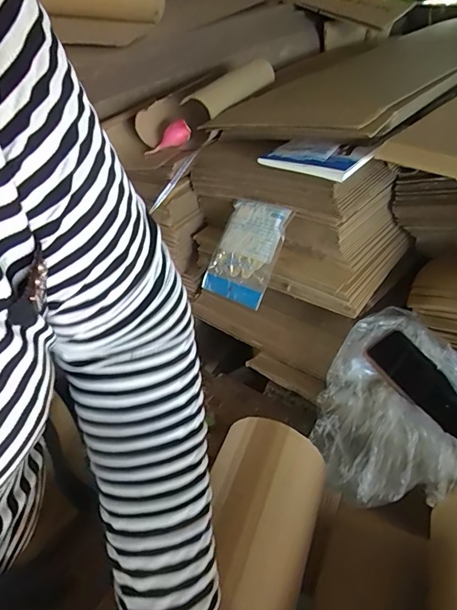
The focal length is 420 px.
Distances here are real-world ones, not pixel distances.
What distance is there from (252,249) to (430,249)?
0.30 meters

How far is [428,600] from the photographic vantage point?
44.0 centimetres

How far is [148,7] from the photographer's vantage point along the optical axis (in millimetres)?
1156

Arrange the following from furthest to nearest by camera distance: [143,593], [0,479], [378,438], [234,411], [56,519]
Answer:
[234,411] > [378,438] > [56,519] > [143,593] > [0,479]

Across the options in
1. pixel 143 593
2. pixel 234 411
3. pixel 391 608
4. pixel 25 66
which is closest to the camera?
pixel 25 66

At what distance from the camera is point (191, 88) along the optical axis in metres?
1.05

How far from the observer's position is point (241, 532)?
1.530 feet

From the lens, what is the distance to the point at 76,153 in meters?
0.21

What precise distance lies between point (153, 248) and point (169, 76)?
3.568 feet

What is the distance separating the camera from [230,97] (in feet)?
3.76

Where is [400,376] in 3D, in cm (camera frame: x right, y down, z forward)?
(25.4, 10.5, 63.1)

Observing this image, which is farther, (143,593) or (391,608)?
(391,608)

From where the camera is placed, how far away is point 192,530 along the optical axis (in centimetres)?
31.8

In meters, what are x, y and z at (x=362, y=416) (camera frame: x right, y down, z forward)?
(0.184, 0.153, 0.590)

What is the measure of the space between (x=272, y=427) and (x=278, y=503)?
0.08 meters

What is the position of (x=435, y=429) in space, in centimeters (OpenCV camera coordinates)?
(25.6, 15.3, 53.2)

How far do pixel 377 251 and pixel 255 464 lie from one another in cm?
41.4

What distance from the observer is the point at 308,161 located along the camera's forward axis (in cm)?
66.1

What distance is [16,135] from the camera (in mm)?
178

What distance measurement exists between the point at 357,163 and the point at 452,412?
38.1 cm

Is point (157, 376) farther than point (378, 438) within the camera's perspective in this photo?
No

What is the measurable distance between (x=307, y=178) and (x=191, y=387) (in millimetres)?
469
